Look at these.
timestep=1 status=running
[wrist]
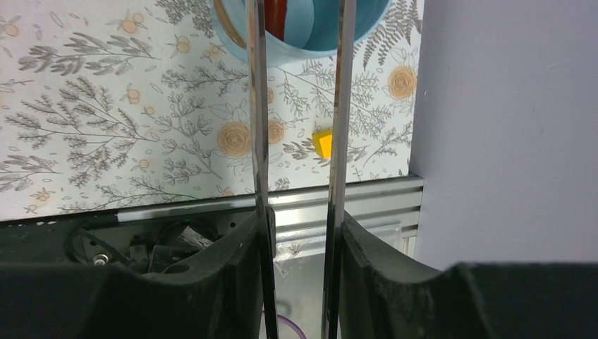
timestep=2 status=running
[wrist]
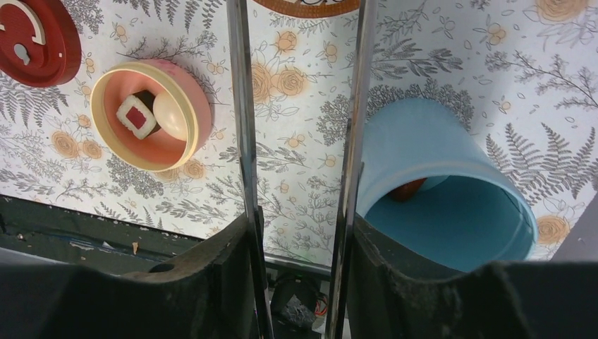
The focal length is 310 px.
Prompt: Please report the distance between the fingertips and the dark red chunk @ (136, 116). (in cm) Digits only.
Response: 27.4

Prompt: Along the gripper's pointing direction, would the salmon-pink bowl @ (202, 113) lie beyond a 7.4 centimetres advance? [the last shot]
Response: yes

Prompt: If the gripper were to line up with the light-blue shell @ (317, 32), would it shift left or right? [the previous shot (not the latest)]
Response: right

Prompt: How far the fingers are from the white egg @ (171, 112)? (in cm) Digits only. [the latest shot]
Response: 22.0

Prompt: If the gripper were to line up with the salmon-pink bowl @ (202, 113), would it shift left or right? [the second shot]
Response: left

